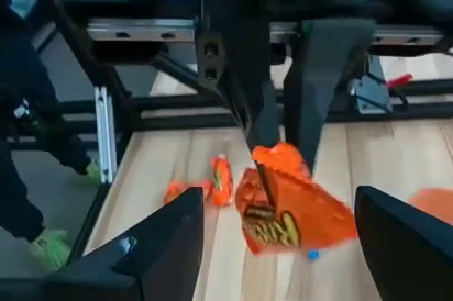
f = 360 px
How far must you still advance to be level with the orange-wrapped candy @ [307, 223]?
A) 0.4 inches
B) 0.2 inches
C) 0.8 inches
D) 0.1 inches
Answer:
C
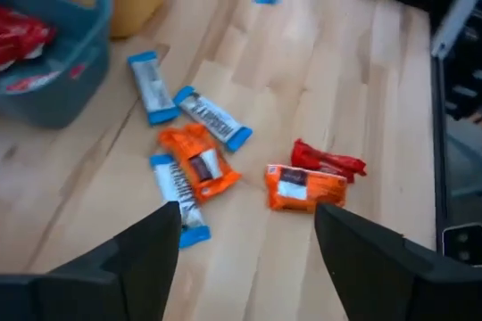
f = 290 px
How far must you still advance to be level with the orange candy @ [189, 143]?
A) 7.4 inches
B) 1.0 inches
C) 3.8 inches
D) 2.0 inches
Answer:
A
